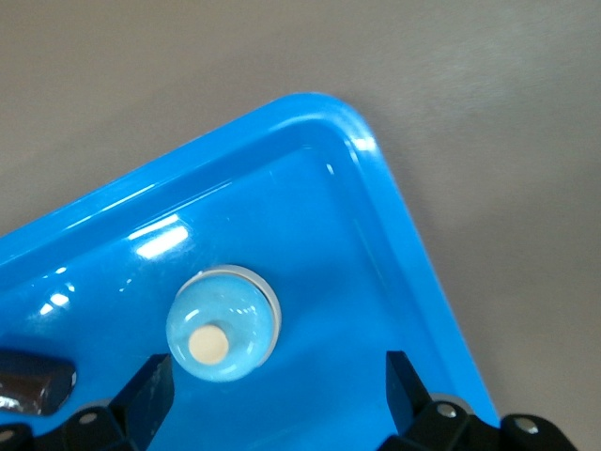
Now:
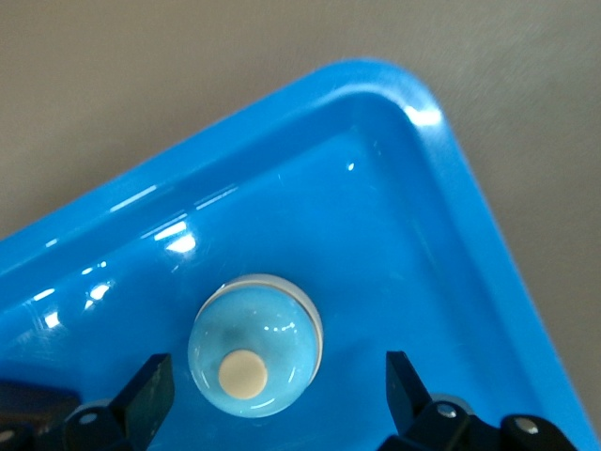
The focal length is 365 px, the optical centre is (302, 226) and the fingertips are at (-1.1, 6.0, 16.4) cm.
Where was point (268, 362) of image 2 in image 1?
[230, 336]
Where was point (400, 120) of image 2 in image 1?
[343, 144]
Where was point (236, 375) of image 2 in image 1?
[203, 345]
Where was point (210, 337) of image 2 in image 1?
[184, 315]
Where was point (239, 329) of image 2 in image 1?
[208, 309]
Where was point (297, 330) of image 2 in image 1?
[256, 312]
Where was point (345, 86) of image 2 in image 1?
[298, 114]
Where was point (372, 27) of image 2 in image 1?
[326, 62]
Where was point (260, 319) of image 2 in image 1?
[226, 302]
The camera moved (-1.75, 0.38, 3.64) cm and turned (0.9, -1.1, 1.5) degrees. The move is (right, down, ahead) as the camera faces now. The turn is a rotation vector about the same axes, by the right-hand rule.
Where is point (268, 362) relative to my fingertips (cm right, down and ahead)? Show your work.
Same point in image 1: (230, 336)
Lens distortion: small
Corrected for the turn = (230, 336) rotated by (-0.9, 1.1, -1.5) degrees = (240, 344)
Disparity in x = 240 - 268 = -28 px
Pixels from centre = 240 - 302 = -62 px
Depth = (focal length * move right - pixels from centre * move ahead) / disparity = (365 * (-1.75) - (-62) * 3.64) / (-28) = (-638.75 - (-225.68)) / (-28) = -413.07 / (-28) = 14.8 cm
Right of the camera = (x - centre x) * depth / focal length = (268 - 302) * 14.8 / 365 = -1.4 cm
Down from the camera = (y - centre y) * depth / focal length = (362 - 226) * 14.8 / 365 = 5.5 cm
From the fingertips = (right, down, depth) - fingertips = (-1.4, 5.5, 14.8) - (-1.1, 6.0, 16.4) = (-0.3, -0.5, -1.6) cm
Would closing now pinch that exact spot? yes
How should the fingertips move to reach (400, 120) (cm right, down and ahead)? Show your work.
Same point in image 1: (343, 144)
Lens distortion: small
Corrected for the turn = (343, 144) rotated by (-0.9, 1.1, -1.5) degrees = (348, 149)
Disparity in x = 348 - 400 = -52 px
Pixels from centre = 348 - 302 = 46 px
Depth = (focal length * move right - pixels from centre * move ahead) / disparity = (365 * (-1.75) - 46 * 3.64) / (-52) = (-638.75 - 167.44) / (-52) = -806.19 / (-52) = 15.5 cm
Right of the camera = (x - centre x) * depth / focal length = (400 - 302) * 15.5 / 365 = 4.2 cm
Down from the camera = (y - centre y) * depth / focal length = (120 - 226) * 15.5 / 365 = -4.5 cm
From the fingertips = (right, down, depth) - fingertips = (4.2, -4.5, 15.5) - (-1.1, 6.0, 16.4) = (5.3, -10.5, -0.9) cm
Would closing now pinch that exact spot? no
